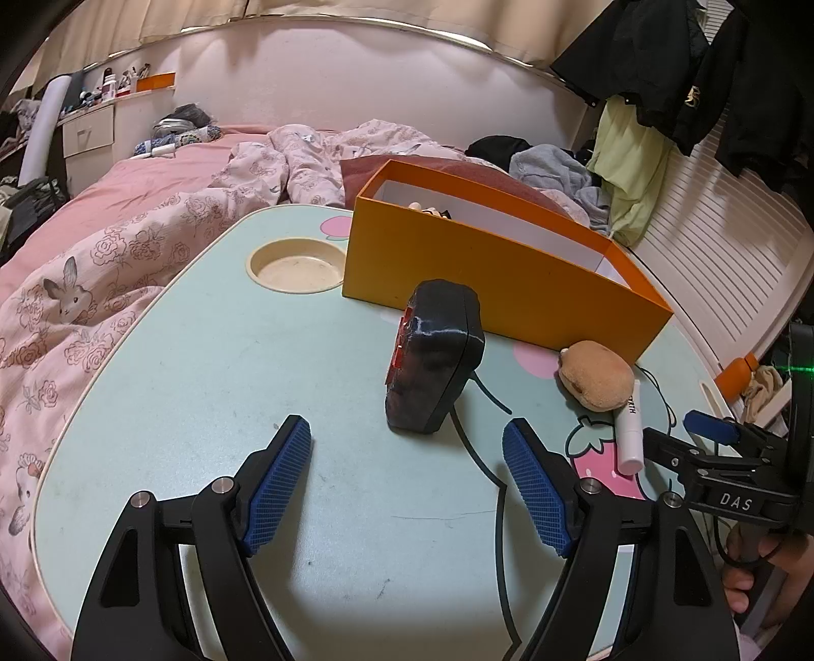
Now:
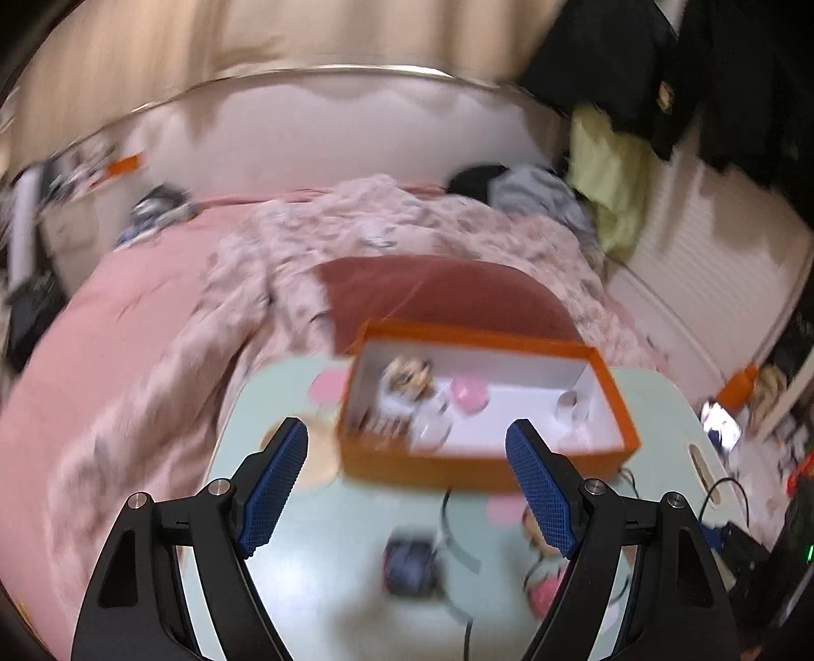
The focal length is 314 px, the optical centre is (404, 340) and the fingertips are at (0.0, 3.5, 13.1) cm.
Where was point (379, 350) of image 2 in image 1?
[400, 193]
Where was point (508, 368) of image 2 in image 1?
[526, 241]
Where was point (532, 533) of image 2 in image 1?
[572, 383]
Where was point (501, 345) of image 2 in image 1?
[522, 211]
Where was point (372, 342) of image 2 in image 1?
[391, 182]
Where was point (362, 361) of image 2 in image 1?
[383, 196]
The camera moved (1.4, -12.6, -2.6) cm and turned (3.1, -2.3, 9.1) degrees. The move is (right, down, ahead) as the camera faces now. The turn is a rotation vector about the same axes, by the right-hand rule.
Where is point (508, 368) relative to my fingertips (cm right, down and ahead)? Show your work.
Match in image 1: (526, 241)
Lens distortion: too large to triangulate
Depth by eye ≈ 30.5 cm
Right of the camera ≈ 10.5 cm
Down from the camera ≈ 2.8 cm
From the fingertips = (right, down, depth) - fingertips = (10.5, 2.8, 30.5) - (0.0, 3.5, 13.1) = (10.5, -0.7, 17.4) cm
Is that point where the fingertips would close? no
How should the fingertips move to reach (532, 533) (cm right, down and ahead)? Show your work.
Match in image 1: (572, 383)
Lens distortion: too large to triangulate
Depth by eye ≈ 18.8 cm
Right of the camera ≈ 9.6 cm
Down from the camera ≈ 14.4 cm
From the fingertips = (right, down, depth) - fingertips = (9.6, 14.4, 18.8) - (0.0, 3.5, 13.1) = (9.6, 10.9, 5.7) cm
Is that point where the fingertips would close? no
